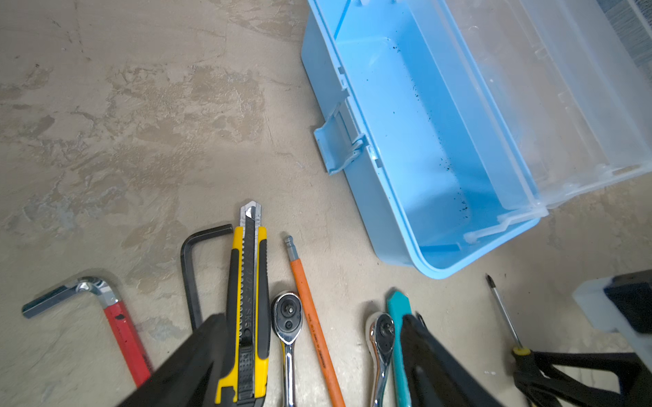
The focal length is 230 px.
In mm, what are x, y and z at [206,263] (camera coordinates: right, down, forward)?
(-105, 49, 196)

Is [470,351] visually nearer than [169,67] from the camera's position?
No

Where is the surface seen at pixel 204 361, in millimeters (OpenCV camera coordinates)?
(-41, 50, 76)

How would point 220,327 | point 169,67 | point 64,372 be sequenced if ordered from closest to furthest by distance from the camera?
point 220,327, point 64,372, point 169,67

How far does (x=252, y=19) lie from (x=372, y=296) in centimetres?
31.9

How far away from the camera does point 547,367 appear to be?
0.842 feet

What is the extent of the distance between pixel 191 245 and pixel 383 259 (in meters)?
0.178

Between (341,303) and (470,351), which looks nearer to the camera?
(341,303)

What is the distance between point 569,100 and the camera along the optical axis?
216 mm

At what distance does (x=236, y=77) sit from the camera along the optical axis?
9.36 inches

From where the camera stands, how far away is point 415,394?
86 mm

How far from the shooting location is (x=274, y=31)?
26.4cm

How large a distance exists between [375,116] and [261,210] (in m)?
0.173

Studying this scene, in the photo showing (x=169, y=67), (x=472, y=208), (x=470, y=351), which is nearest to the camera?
(x=169, y=67)

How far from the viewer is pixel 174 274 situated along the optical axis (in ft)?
0.613

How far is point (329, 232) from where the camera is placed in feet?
0.770

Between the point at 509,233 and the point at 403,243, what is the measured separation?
10.1 cm

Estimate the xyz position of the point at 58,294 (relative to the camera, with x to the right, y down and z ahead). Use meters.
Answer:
(-0.195, 0.062, 0.156)

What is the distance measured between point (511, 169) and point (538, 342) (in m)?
0.221

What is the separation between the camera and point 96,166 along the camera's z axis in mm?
184

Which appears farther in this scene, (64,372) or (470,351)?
(470,351)

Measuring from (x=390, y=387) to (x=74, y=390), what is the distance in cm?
24.9

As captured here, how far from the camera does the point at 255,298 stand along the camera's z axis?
18.9 centimetres
